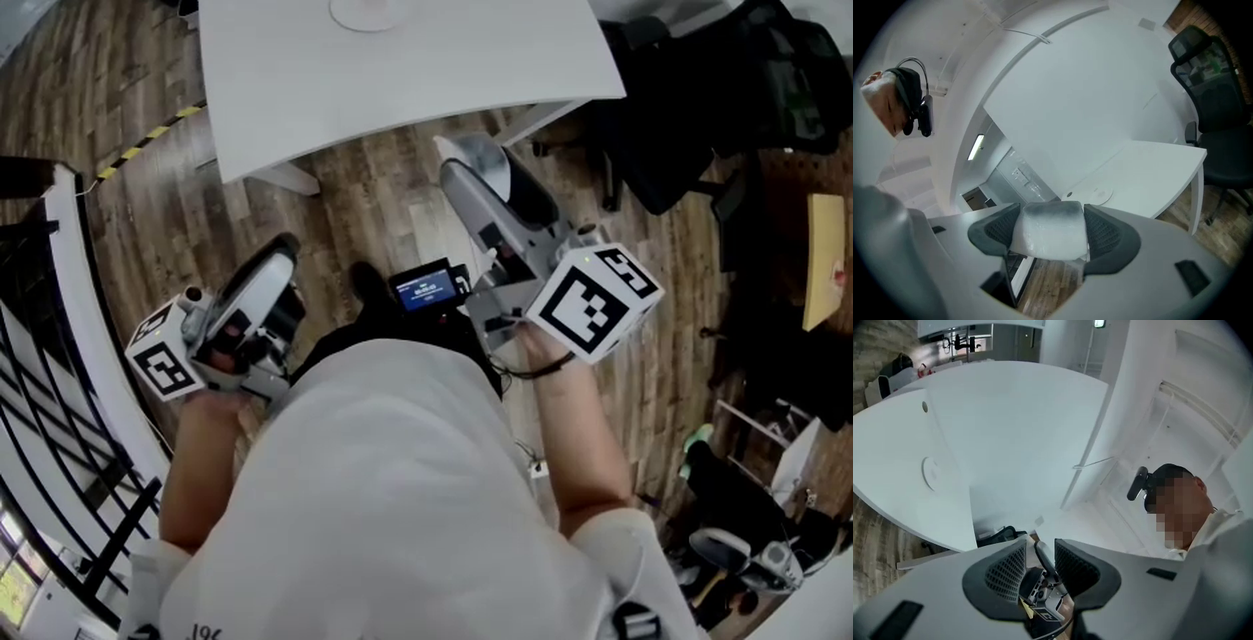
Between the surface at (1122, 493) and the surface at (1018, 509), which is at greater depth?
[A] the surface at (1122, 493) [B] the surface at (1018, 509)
A
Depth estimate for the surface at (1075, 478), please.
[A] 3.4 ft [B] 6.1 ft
B
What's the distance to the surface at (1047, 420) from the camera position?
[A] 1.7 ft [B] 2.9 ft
B
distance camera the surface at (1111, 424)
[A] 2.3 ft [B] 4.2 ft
B
